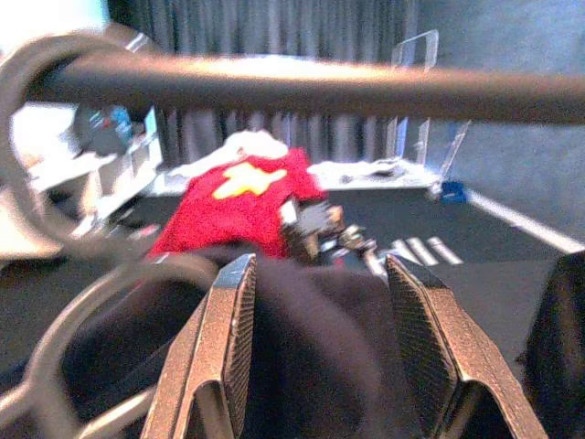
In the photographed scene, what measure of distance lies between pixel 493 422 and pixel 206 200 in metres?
1.275

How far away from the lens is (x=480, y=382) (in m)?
0.066

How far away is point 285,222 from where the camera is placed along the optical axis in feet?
3.802

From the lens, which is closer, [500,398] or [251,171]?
[500,398]

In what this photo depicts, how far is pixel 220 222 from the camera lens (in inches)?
47.63

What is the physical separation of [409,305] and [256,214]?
1.153 meters

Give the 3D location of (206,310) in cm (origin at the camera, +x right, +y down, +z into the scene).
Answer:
(-1.8, 2.1, 8.1)

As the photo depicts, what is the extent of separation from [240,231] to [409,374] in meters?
1.110

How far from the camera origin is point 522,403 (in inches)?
2.52

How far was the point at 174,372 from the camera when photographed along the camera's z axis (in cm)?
6.9

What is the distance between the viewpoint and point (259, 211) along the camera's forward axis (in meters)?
1.236

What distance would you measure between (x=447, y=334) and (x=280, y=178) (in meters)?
1.308

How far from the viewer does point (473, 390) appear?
6.7 centimetres

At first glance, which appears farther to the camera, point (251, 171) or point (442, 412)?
point (251, 171)

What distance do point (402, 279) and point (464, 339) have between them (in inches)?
1.00

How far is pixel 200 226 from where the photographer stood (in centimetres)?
120.4

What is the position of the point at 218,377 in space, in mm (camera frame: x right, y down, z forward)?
(-13, 29, 68)

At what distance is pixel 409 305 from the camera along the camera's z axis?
0.293 ft

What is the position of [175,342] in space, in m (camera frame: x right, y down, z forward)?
(-0.023, 0.026, 0.075)

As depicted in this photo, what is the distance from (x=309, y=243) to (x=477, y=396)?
1.058 metres
